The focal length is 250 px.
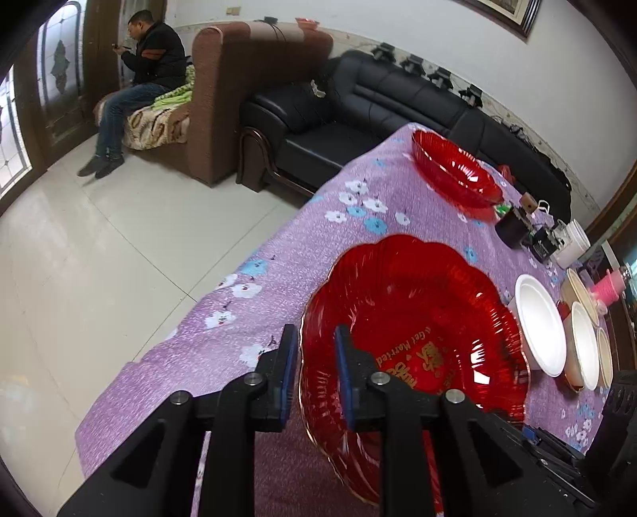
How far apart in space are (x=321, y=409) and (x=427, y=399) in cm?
5.8

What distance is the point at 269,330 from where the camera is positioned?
153 millimetres

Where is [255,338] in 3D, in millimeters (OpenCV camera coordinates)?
(-39, 45, 148)

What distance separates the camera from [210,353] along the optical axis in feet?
0.44

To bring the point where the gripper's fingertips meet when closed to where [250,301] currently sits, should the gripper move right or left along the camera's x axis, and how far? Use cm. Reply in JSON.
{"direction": "left", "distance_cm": 4.5}

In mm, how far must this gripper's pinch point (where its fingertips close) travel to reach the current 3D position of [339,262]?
46

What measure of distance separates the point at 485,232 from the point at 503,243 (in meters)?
0.06

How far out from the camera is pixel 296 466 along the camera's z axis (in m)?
0.11

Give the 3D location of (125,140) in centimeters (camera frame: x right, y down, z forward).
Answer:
(-135.7, -89.9, 115.2)

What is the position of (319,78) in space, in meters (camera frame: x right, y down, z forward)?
(0.018, -1.162, 1.171)

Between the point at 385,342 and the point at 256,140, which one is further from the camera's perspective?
the point at 256,140

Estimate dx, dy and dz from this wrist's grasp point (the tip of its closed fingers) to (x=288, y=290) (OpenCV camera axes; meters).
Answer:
(-0.020, -0.018, 0.045)

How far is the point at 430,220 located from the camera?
27.7 cm

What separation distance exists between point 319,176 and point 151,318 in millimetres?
962

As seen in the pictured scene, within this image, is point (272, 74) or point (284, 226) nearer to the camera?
point (284, 226)

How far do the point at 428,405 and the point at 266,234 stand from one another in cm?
117.6

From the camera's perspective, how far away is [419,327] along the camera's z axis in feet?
0.61

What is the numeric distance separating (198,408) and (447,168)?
0.51 meters

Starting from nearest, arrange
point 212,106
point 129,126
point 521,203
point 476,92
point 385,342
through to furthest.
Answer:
point 385,342
point 521,203
point 212,106
point 476,92
point 129,126

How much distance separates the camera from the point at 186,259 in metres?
1.01

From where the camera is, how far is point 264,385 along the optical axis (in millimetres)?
74

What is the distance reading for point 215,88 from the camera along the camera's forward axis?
2.496ft

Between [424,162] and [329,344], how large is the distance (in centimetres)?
32.5

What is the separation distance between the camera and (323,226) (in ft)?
0.73

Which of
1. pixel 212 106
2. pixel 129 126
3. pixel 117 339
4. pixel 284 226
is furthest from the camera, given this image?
pixel 129 126

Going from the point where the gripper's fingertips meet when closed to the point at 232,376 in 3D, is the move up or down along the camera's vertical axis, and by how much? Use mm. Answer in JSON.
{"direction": "down", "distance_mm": 31}

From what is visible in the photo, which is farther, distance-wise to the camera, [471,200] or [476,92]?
[476,92]
